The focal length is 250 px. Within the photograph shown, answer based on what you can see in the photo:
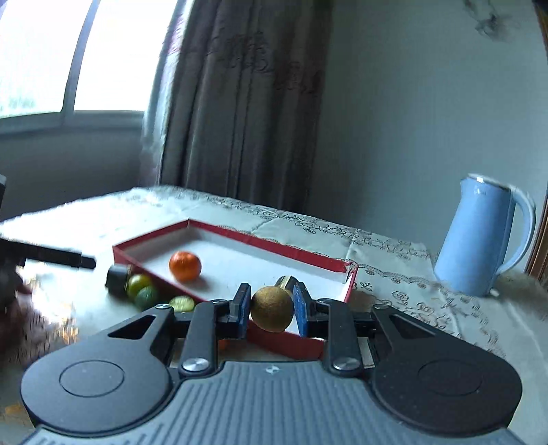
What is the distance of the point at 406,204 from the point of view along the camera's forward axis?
42.04 inches

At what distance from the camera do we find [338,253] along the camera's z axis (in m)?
0.509

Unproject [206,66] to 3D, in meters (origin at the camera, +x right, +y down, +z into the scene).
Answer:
(-0.254, -0.619, 0.819)

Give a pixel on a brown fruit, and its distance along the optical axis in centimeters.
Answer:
(272, 309), 11.9 centimeters

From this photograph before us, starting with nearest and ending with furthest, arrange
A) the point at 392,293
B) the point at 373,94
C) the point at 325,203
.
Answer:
the point at 392,293 < the point at 373,94 < the point at 325,203

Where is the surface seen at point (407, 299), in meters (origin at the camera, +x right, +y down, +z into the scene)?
(0.221, 0.116, 0.366)

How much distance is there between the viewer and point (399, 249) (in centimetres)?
57.7

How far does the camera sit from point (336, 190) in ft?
4.381

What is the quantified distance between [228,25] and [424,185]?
3.563 feet

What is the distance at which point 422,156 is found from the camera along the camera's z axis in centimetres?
97.5

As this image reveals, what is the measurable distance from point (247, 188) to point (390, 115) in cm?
77.8

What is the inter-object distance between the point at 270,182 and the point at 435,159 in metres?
0.841

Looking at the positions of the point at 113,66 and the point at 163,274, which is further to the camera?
the point at 113,66

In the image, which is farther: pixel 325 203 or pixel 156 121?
pixel 325 203

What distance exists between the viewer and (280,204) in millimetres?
1409

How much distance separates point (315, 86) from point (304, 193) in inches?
25.00

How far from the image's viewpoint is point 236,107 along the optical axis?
0.999 meters

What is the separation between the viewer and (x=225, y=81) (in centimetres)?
92.8
